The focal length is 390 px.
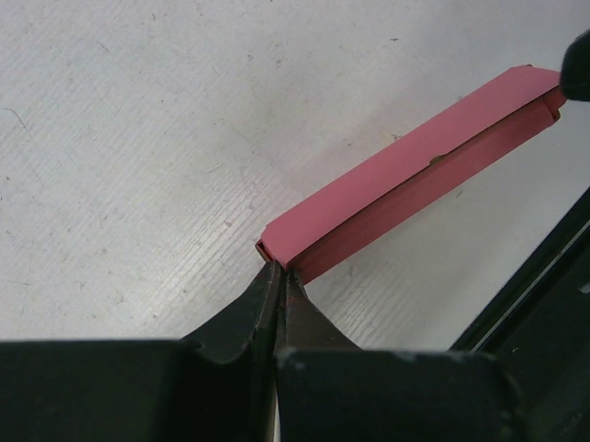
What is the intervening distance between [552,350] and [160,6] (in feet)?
1.025

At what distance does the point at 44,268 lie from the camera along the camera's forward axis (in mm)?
228

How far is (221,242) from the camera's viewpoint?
0.228 metres

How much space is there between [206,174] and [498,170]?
6.83 inches

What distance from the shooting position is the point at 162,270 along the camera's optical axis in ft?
0.747

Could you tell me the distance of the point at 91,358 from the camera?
32mm

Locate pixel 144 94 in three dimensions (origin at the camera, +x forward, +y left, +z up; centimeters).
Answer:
(23.2, 9.0, 7.6)

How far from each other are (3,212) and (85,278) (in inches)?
2.54

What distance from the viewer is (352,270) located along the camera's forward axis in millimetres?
227

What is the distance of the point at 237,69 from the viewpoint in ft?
0.762

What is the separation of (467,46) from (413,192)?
144 mm

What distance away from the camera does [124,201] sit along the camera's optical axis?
229 millimetres

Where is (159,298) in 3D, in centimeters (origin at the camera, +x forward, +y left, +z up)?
(22.7, 8.0, -4.6)

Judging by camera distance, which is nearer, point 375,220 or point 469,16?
point 375,220

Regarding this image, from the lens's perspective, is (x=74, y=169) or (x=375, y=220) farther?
(x=74, y=169)

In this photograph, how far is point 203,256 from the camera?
228mm

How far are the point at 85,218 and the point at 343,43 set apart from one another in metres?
0.187

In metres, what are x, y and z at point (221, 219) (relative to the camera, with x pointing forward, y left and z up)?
(0.229, 0.044, 0.001)

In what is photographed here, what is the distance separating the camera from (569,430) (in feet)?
0.727

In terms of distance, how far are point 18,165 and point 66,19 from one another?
9.3 centimetres
